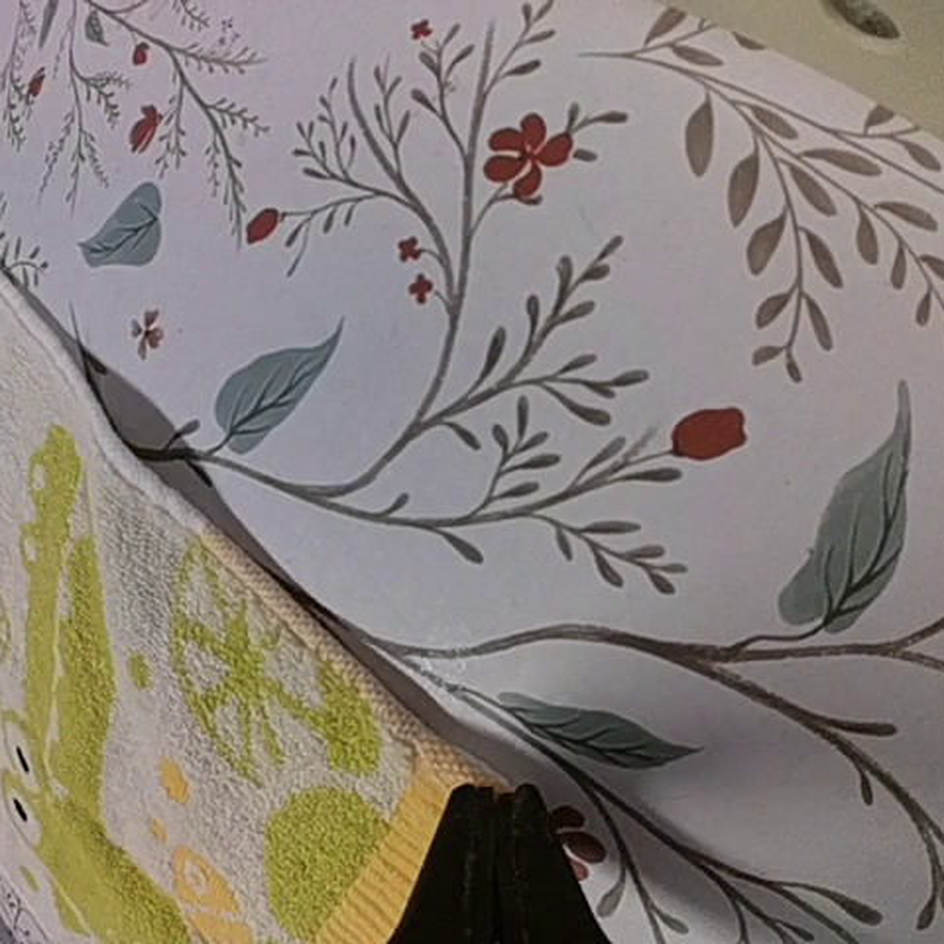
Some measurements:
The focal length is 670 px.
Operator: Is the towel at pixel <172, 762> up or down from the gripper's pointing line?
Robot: down
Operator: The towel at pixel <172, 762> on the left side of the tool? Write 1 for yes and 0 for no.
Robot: 1
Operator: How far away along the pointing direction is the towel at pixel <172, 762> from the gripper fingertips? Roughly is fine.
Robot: 3 centimetres
